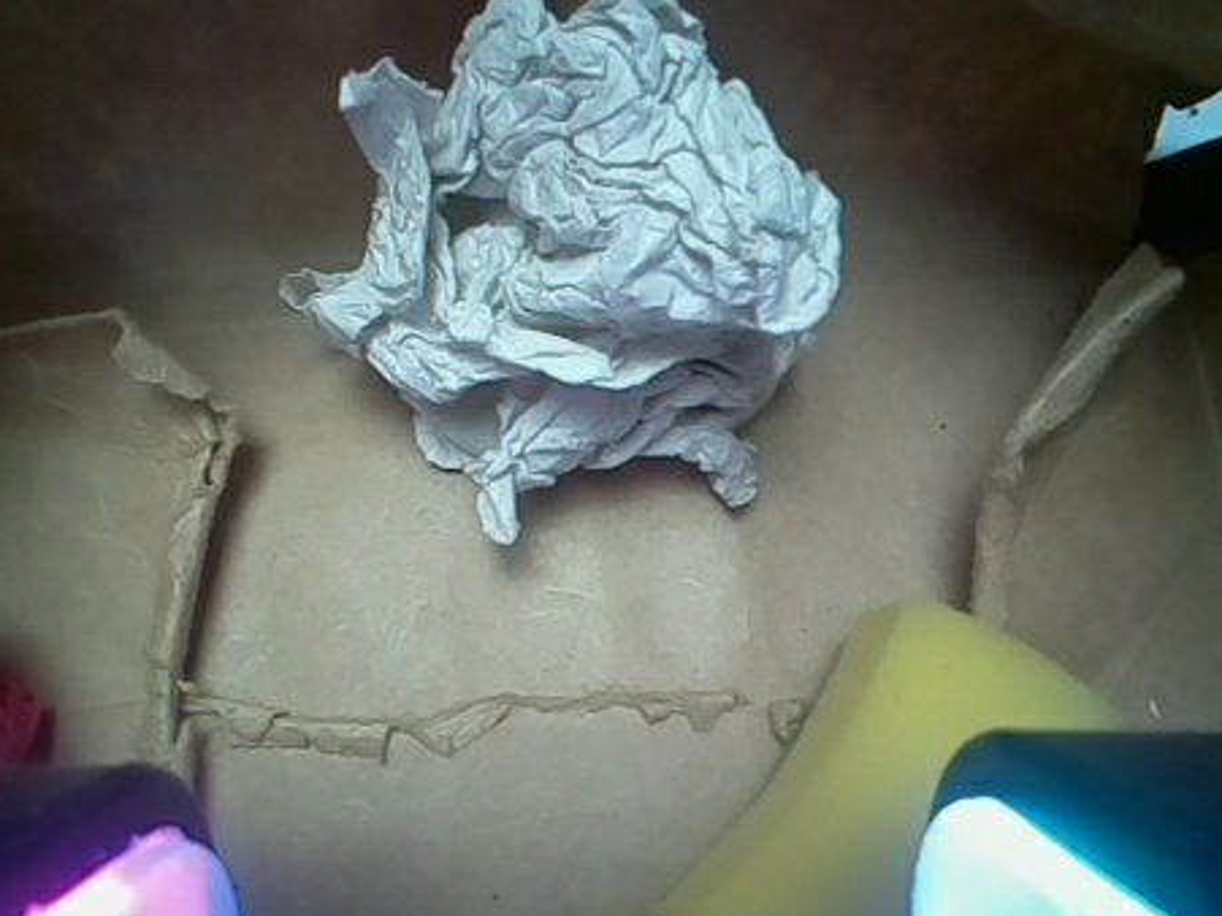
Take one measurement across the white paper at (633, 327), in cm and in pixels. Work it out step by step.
True span ≈ 6.6 cm
Opposite edges: (427, 85), (757, 473)
Apparent span = √((757 − 427)² + (473 − 85)²) = 509 px
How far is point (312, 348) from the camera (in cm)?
13.3
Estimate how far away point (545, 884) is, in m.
0.116
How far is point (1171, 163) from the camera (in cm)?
12.9
